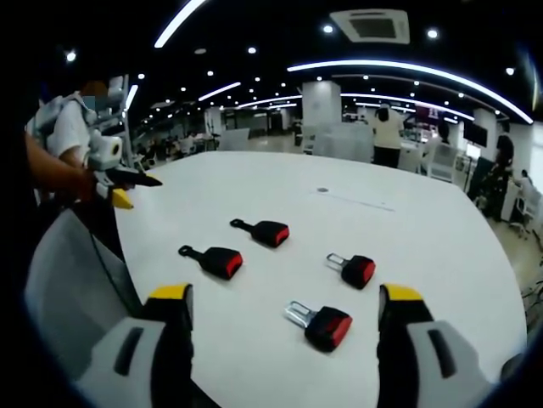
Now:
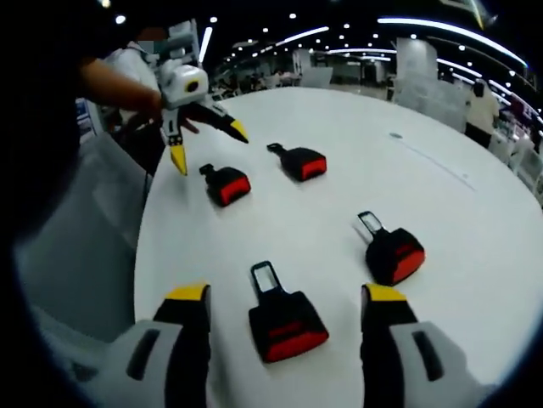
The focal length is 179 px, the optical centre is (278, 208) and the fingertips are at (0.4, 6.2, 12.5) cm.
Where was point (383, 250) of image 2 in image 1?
[352, 269]
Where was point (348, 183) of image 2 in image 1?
[306, 239]
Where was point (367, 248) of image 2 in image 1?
[341, 273]
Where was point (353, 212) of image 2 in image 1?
[322, 257]
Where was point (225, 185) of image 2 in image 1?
[228, 263]
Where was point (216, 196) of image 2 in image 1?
[220, 273]
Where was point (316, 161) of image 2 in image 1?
[282, 230]
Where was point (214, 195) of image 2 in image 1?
[216, 272]
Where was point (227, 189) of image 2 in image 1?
[230, 265]
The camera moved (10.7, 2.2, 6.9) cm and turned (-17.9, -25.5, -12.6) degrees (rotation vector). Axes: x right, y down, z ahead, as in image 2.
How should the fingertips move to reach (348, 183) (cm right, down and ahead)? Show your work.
Match in image 1: (306, 239)
Lens distortion: too large to triangulate
Estimated depth ≈ 24.5 cm
Right of the camera ≈ 10.1 cm
Down from the camera ≈ -3.6 cm
From the fingertips = (right, down, depth) - fingertips = (10.1, -3.6, 24.5) - (0.4, 6.2, 12.5) = (9.7, -9.8, 12.0) cm
Between the fingers? no
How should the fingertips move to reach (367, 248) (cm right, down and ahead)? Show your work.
Match in image 1: (341, 273)
Lens distortion: noticeable, but triangulation still works here
With the camera's turn undone = (341, 273) rotated by (17.9, 25.5, 12.6) degrees = (429, 248)
Parallax in x = 429 - 367 = 62 px
Pixels from centre = 429 - 278 = 151 px
Depth = (focal length * move right - pixels from centre * move ahead) / parallax = (179 * 10.7 - 151 * 6.9) / 62 = (1915.3 - 1041.9) / 62 = 873.4 / 62 = 14.1 cm
Right of the camera ≈ 7.8 cm
Down from the camera ≈ 3.6 cm
From the fingertips = (right, down, depth) - fingertips = (7.8, 3.6, 14.1) - (0.4, 6.2, 12.5) = (7.4, -2.6, 1.6) cm
Between the fingers? no
